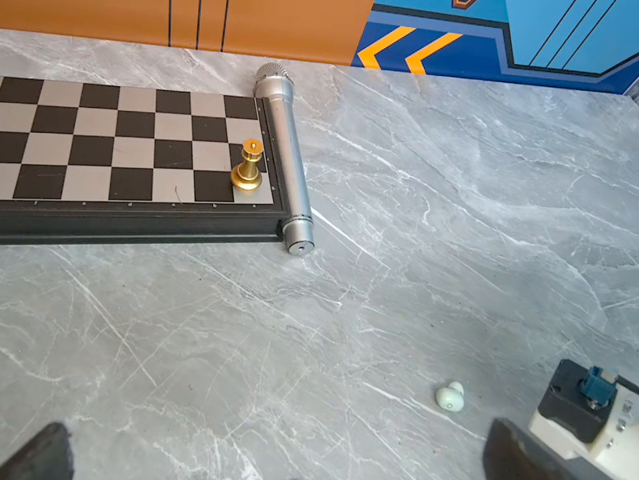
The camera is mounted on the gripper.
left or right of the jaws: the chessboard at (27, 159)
left
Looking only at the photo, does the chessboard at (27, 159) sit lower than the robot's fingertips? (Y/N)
N
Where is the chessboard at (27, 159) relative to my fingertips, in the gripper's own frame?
209 millimeters to the left, 43 millimeters down and 279 millimeters forward
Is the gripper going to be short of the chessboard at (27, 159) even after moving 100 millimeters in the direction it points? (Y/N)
Y
